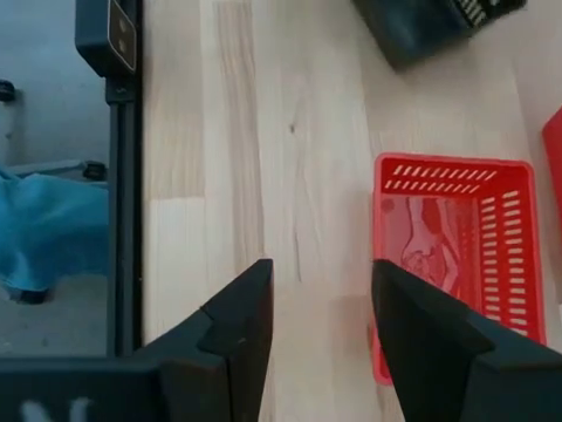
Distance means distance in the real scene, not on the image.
Question: Next, the distance between the point at column 355, row 185 and the point at column 458, row 406.
Answer: 0.261 m

Question: Given 0.18 m, is the red basket at column 452, row 253 nearer the camera than that? Write 1 for yes and 0 for no.
Answer: 0

Question: Next, the distance between the point at column 33, row 122 and the red basket at column 452, row 253.
Answer: 1.211 m

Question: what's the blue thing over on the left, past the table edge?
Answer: It looks like a piece of blue fabric.

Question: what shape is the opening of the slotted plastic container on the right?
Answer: Roughly rectangular, rounded corners

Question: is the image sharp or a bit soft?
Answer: A bit soft and blurry

